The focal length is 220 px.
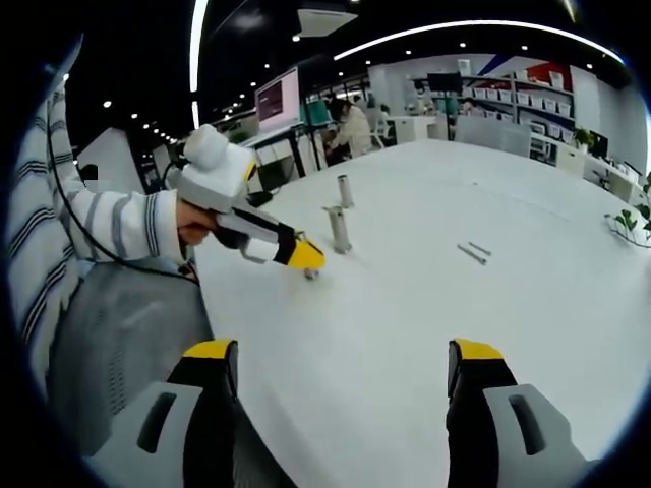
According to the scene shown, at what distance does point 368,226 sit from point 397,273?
4.86 inches

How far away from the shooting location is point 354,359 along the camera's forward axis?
174mm

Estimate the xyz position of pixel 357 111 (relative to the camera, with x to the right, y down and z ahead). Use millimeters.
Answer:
(238, -1548, 2079)

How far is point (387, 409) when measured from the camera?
130 millimetres

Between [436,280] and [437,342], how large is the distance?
0.269ft

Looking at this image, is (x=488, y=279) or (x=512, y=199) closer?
(x=488, y=279)

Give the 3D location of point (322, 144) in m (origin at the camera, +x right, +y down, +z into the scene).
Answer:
(-0.160, -1.221, 2.341)

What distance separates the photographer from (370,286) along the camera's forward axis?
0.803 feet

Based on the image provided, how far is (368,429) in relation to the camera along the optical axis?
0.118 m

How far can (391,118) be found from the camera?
3131 millimetres

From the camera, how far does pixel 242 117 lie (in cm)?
415.8

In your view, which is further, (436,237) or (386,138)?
(386,138)

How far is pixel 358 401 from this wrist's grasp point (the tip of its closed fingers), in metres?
0.065

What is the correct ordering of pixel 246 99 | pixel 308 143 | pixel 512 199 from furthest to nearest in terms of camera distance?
pixel 246 99
pixel 308 143
pixel 512 199

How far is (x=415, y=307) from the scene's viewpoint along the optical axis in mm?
206

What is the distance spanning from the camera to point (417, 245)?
288 millimetres

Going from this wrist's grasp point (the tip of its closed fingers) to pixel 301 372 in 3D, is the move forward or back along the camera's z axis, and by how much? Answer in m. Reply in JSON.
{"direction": "forward", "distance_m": 0.045}

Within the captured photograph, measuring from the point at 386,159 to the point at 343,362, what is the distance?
2.335 feet

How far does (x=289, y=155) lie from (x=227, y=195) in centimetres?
212.8

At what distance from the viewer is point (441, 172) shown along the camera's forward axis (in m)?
0.522

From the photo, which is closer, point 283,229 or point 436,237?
point 283,229

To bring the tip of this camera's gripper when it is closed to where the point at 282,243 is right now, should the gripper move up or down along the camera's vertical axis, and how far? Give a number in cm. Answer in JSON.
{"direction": "up", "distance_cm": 6.6}

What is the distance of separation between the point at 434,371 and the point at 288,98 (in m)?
0.921

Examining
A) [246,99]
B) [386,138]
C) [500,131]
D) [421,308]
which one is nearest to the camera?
[421,308]

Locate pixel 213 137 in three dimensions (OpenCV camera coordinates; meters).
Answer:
(-0.109, -0.097, 0.149)

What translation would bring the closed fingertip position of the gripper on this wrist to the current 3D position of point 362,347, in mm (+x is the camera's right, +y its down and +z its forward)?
(20, 30, 58)

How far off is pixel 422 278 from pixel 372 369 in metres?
0.123
